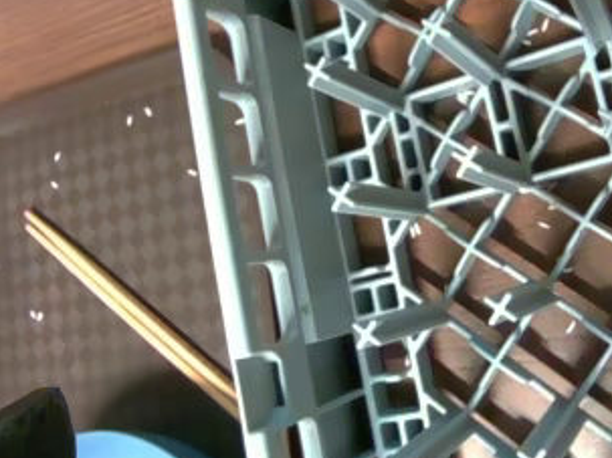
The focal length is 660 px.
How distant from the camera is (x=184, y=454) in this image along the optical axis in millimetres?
381

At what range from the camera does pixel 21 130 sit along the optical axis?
49.5cm

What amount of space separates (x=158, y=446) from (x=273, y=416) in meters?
0.137

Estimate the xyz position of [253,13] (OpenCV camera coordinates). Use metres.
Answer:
(-0.026, -0.111, 0.338)

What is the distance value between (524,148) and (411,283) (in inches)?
3.45

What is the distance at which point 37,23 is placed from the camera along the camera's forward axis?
1.624 feet

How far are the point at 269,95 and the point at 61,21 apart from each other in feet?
0.784

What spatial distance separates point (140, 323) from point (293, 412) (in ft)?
0.568

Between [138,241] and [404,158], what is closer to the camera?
[404,158]

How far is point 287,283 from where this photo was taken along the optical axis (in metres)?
0.302

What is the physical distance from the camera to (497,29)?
0.308m

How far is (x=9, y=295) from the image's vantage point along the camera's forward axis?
496 millimetres

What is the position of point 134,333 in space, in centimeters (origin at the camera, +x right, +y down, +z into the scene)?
(-10.5, 6.5, 43.3)

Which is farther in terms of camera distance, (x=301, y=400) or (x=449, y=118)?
(x=449, y=118)

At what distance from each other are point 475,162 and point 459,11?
0.121 meters

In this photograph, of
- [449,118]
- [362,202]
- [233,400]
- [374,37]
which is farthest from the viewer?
[233,400]

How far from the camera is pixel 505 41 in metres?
0.306

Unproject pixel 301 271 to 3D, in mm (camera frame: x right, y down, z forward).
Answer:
(-1, 19, 308)

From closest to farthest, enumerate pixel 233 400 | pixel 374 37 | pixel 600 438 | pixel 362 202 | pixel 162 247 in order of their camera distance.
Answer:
1. pixel 362 202
2. pixel 600 438
3. pixel 374 37
4. pixel 233 400
5. pixel 162 247

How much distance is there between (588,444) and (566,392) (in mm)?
25

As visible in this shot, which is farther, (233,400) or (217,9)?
(233,400)

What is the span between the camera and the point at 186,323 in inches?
16.18

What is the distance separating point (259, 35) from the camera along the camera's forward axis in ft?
1.059
